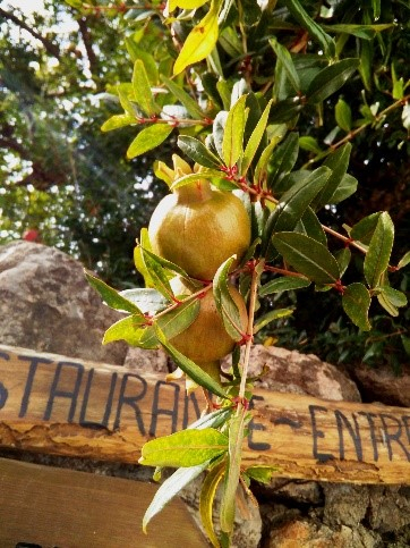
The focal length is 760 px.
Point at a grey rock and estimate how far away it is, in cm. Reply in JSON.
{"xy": [300, 374], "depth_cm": 123.3}
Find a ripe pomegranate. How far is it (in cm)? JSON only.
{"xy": [198, 226], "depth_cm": 57.8}
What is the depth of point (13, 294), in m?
1.17
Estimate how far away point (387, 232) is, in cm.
59.8
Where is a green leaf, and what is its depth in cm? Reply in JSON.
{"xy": [232, 471], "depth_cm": 48.9}
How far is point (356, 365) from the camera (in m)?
1.35
